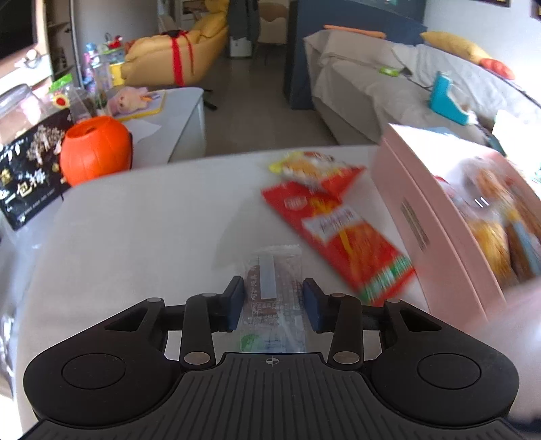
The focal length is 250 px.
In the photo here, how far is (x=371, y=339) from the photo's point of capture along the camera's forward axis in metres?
0.138

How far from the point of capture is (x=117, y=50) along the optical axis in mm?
2208

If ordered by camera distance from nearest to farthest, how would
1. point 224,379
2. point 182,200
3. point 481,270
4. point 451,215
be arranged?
point 224,379, point 481,270, point 451,215, point 182,200

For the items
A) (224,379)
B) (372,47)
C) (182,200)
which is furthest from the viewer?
(372,47)

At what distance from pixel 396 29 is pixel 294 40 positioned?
2.430 ft

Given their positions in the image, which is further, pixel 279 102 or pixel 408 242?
pixel 279 102

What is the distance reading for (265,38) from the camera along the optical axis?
2.276m

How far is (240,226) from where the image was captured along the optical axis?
0.683ft

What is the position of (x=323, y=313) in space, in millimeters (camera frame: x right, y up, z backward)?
(21, -36, -96)

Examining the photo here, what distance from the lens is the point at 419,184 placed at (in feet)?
0.574

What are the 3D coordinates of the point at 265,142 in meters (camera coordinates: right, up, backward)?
(-0.035, 0.462, -1.391)

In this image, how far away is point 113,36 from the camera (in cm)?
217.6

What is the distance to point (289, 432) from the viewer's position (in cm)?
3.8

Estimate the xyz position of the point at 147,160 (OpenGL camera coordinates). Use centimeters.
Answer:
(-26.6, 13.6, -48.7)

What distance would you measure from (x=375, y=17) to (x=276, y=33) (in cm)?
135.2

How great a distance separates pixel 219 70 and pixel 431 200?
3.142 meters

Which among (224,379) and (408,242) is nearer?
(224,379)

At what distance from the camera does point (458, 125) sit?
0.683 metres

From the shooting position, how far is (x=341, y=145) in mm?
1216

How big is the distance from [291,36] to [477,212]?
6.110 ft

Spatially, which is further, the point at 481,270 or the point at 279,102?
the point at 279,102

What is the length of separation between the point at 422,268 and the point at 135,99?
0.841 meters

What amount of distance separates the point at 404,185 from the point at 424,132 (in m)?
0.079
